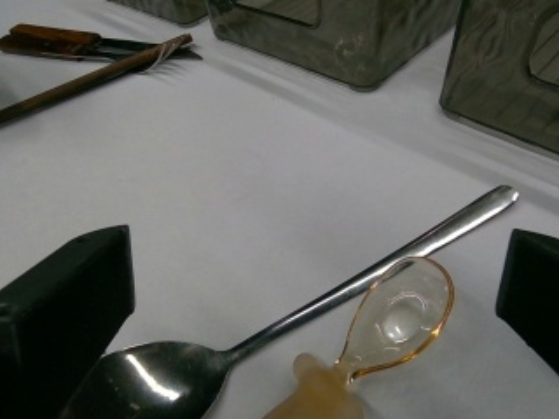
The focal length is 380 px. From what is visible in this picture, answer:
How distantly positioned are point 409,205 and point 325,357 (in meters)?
0.075

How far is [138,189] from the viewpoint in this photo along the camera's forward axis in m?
0.197

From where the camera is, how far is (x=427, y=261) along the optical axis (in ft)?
0.476

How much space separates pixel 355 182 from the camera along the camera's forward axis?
17.9cm

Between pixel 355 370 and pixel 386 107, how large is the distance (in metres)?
0.144

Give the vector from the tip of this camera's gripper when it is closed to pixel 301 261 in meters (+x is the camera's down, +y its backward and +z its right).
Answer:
(0.014, -0.043, 0.001)

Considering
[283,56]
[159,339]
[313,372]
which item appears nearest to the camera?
[313,372]

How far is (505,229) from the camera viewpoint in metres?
0.151

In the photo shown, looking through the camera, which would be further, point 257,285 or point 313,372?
point 257,285

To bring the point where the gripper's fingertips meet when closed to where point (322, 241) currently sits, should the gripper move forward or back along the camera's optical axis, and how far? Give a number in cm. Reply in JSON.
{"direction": "forward", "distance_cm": 4.7}

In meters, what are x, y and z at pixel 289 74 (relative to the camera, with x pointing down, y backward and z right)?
(-0.088, -0.246, 0.006)

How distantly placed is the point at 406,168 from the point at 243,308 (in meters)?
0.099

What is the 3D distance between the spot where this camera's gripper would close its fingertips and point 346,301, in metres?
0.044

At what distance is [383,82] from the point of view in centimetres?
22.5

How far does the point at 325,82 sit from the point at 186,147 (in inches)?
3.69

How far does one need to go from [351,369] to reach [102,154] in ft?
0.595

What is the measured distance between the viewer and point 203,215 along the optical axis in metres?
0.179

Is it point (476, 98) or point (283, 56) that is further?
point (283, 56)

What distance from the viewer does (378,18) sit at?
0.637 ft

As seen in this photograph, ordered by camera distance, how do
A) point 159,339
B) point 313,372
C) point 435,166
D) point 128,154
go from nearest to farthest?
point 313,372 < point 159,339 < point 435,166 < point 128,154

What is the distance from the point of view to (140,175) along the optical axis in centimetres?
20.4

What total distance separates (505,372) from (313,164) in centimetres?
11.5

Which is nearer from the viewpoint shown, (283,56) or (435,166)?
(435,166)

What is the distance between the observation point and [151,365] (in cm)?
12.4

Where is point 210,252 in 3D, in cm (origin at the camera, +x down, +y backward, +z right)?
(1.9, -16.5, -3.0)

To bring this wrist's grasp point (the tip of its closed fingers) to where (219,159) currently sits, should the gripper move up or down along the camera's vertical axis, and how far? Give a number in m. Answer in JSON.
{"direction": "up", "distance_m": 0.033}

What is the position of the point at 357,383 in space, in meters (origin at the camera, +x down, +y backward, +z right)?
(0.056, -0.123, 0.025)
